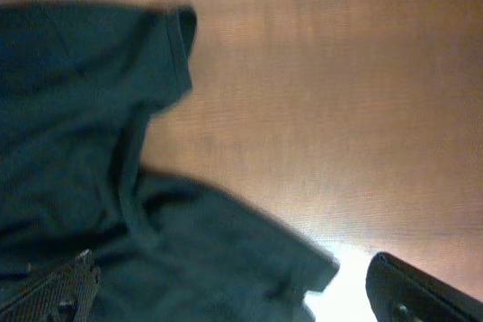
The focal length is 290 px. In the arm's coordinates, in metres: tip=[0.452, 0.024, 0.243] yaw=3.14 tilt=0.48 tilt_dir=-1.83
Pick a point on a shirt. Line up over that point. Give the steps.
Shirt: at (55, 133)
Spot straight below the gripper: (204, 196)
Error right in the picture ≈ -0.165 m
Error up in the picture ≈ 0.071 m
Picture right, in the arm's axes = (cos(yaw), sin(yaw)) = (cos(3.14), sin(3.14)) = (-1.000, 0.002)
Picture up, in the arm's axes = (-sin(yaw), cos(yaw)) = (-0.002, -1.000)
Move = error right × picture right + error up × picture up = -0.165 × (-1.000, 0.002) + 0.071 × (-0.002, -1.000) = (0.165, -0.071) m
New position = tip + move = (0.452, 0.024) + (0.165, -0.071) = (0.617, -0.047) m
Distance to move = √(0.165² + (-0.071)²) = 0.180 m
Already lined up (within 0.02 m)? 0.180 ≥ 0.02, so no
